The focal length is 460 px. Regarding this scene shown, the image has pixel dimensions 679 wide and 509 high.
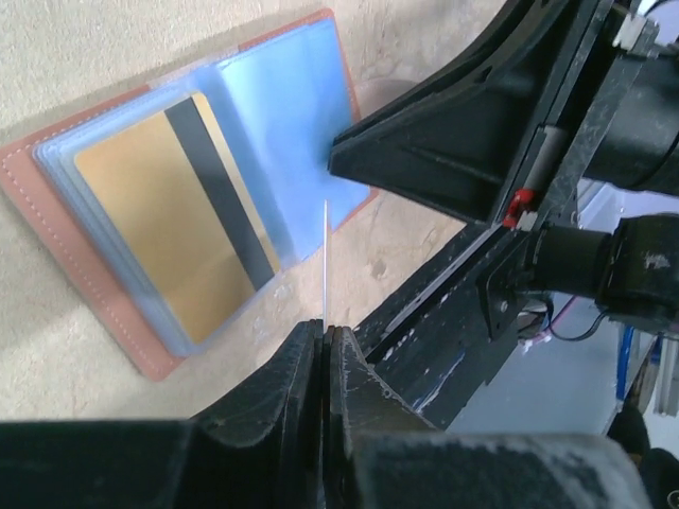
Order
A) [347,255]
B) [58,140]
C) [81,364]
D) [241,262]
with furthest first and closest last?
[347,255] → [241,262] → [81,364] → [58,140]

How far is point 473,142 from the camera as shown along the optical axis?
19.5 cm

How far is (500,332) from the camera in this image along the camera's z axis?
410mm

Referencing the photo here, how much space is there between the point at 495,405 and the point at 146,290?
379mm

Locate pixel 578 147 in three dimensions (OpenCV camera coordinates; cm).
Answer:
(9.2, -4.1, 17.3)

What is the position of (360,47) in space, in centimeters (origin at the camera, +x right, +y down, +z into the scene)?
(1.1, -11.1, 24.5)

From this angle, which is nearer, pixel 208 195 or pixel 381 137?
pixel 208 195

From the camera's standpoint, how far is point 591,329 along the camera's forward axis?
0.61 metres

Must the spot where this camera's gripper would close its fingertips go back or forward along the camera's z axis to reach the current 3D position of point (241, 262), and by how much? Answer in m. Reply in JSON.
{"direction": "forward", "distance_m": 0.050}

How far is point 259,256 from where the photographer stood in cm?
20.5

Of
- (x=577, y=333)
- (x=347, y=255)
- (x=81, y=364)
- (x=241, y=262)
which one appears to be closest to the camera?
(x=81, y=364)

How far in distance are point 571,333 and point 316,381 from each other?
540 millimetres

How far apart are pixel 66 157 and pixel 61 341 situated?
0.07 metres

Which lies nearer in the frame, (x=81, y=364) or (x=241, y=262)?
(x=81, y=364)

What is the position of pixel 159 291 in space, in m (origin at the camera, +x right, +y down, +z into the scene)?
(-0.068, 0.014, 0.174)

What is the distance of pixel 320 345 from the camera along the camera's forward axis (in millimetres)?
131

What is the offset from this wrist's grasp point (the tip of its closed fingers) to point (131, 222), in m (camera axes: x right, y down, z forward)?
(-0.068, -0.037, 0.011)

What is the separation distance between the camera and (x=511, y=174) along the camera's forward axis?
7.49 inches

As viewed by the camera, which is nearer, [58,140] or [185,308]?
[58,140]

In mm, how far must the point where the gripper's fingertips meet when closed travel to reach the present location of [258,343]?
93

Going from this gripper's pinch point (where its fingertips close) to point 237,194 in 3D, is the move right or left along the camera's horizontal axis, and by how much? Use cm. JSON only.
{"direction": "left", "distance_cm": 3.8}

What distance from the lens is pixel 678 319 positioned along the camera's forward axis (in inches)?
12.89

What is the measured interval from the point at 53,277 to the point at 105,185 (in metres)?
0.04

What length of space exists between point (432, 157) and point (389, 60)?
93 millimetres

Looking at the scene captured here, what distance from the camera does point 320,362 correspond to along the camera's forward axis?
125mm

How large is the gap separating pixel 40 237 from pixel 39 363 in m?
0.05

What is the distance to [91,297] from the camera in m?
0.17
